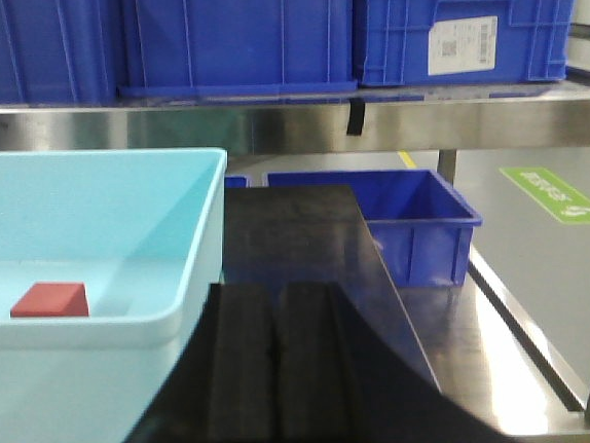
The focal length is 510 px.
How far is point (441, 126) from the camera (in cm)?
59.8
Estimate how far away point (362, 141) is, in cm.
59.6
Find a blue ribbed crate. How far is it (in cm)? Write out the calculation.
Position in the image: (449, 22)
Opposite edges: (355, 17), (570, 17)
Apparent size = 570 − 355 = 215 px
Actual size ≈ 30.6 cm
Distance = focal length × actual size ÷ apparent size = 510 × 30.6 ÷ 215 = 72.6 cm
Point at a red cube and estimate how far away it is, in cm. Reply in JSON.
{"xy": [47, 298], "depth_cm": 33.6}
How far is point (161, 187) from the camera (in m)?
0.43
